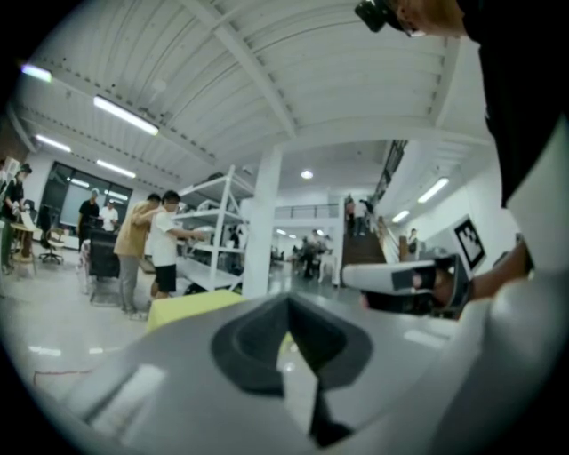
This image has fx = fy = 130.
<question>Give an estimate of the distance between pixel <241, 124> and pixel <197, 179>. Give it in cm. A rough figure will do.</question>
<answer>Roughly 267 centimeters.</answer>
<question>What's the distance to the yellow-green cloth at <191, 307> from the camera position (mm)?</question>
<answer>The camera is 656 millimeters from the yellow-green cloth at <191, 307>.</answer>
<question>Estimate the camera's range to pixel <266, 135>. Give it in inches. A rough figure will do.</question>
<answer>The camera is 78 inches from pixel <266, 135>.</answer>
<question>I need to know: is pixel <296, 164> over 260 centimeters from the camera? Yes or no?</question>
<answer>Yes.</answer>
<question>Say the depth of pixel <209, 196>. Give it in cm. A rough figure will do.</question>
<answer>Depth: 215 centimeters.</answer>
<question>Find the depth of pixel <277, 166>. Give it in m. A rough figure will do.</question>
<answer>About 1.94 meters.</answer>
